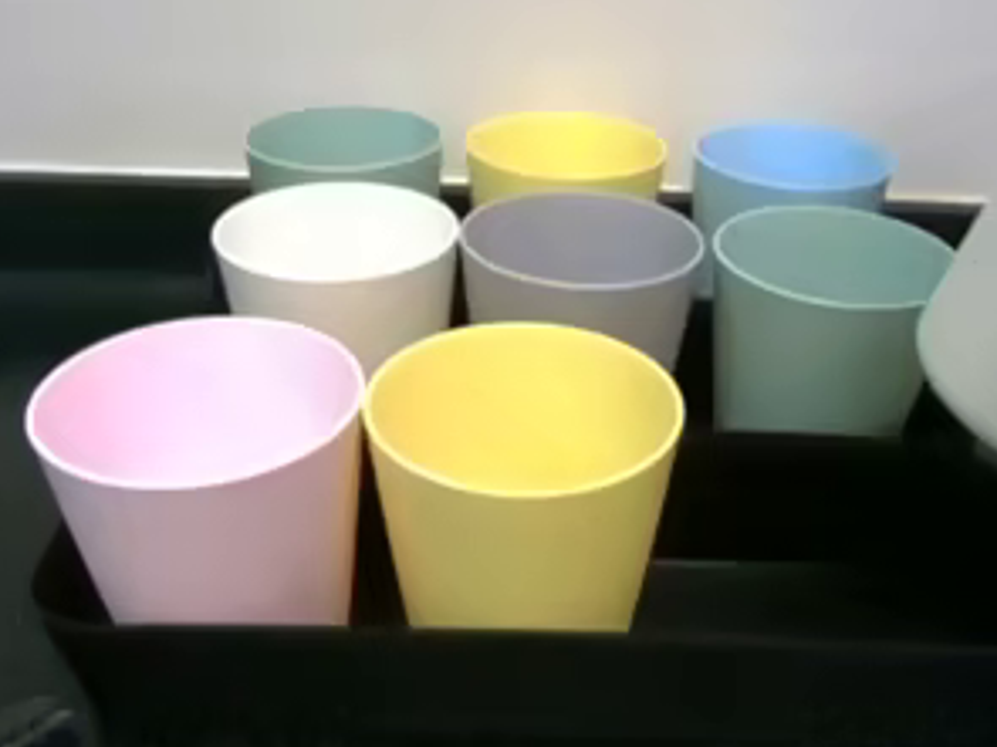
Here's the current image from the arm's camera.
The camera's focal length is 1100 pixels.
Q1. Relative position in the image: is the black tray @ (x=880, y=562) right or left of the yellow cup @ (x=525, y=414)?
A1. right

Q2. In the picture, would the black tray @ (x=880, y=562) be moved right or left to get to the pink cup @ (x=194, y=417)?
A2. left

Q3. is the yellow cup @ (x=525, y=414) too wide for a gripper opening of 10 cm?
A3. nope

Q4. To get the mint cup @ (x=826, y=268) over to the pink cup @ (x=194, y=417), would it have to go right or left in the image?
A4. left

